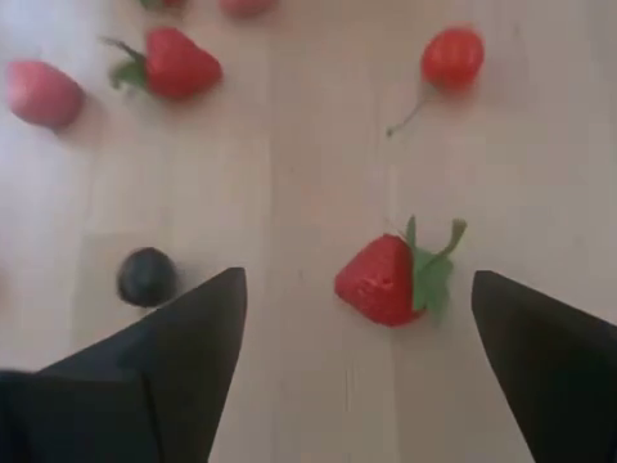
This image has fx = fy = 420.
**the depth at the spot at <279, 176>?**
187mm

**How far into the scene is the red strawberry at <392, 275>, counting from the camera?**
143mm

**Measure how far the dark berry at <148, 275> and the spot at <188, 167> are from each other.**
58mm

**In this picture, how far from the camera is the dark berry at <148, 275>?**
167mm

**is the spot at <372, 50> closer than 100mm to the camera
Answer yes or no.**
no

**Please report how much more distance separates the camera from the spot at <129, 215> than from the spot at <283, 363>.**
35mm

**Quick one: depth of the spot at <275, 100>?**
199mm

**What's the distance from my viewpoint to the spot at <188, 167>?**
199mm

